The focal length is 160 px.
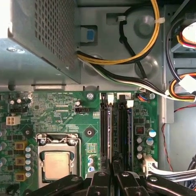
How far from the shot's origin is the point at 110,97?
17.3 centimetres

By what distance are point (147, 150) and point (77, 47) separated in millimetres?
139

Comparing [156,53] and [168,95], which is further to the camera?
[156,53]

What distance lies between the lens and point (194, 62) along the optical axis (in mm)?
193

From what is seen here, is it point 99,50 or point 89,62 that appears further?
point 99,50

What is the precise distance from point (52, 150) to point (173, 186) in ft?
0.465

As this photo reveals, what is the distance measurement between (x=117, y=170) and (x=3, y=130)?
155mm

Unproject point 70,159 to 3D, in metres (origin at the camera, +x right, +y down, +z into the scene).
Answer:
(-0.031, 0.072, 0.187)

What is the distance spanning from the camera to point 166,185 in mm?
82

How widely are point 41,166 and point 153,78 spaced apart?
0.561 feet

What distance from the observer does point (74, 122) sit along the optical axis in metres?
0.192

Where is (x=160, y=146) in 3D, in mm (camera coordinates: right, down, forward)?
(77, 59, 194)

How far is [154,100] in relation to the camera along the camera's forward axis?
0.189m

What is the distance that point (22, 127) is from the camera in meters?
0.195

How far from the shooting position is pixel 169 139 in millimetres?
199

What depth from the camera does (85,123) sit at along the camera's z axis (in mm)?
192

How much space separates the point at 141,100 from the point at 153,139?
47mm

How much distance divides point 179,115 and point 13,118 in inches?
7.91

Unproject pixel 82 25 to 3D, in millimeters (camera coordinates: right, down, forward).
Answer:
(-19, -91, 205)

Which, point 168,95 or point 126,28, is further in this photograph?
point 126,28

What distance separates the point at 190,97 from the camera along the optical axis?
0.537ft
